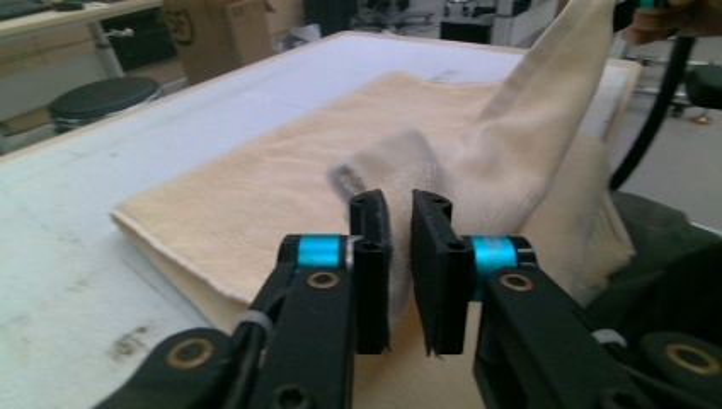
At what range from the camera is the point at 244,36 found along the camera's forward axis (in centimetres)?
208.6

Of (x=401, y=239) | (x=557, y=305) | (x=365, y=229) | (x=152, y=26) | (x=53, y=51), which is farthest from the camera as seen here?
(x=152, y=26)

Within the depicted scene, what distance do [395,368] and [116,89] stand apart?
4.424 feet

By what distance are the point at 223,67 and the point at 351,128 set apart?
2141 millimetres

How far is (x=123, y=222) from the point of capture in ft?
0.901

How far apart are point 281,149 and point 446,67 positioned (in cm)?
33.6

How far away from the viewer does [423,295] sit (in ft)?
0.302

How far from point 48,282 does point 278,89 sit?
1.184ft

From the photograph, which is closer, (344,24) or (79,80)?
(79,80)

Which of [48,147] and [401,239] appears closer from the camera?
[401,239]

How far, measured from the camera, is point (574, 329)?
57 millimetres

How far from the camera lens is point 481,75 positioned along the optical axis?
518mm

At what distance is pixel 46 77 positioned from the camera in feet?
5.229

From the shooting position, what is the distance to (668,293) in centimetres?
28.5

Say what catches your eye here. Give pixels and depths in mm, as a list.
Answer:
- towel [409, 171]: 162 mm

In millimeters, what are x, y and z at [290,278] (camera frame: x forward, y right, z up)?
(78, -15, -16)

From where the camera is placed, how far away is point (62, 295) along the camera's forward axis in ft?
0.786

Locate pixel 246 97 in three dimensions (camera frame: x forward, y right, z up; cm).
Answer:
(50.2, -15.7, 14.5)
